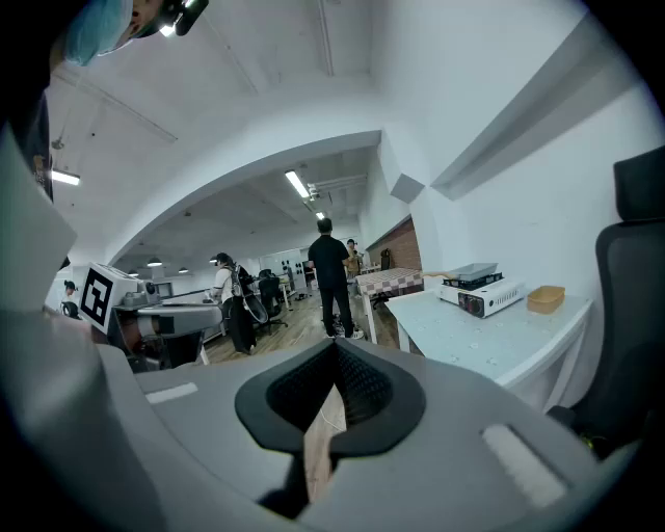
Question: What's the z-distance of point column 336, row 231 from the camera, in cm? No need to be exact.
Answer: 508 centimetres.

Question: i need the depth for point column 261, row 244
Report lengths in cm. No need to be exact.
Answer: 501 centimetres.

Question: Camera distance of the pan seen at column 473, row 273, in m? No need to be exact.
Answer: 0.50 metres.

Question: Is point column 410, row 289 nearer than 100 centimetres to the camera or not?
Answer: No.

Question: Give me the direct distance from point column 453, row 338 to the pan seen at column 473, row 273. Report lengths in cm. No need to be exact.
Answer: 30 centimetres.

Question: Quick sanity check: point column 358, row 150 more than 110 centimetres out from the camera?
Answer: Yes.

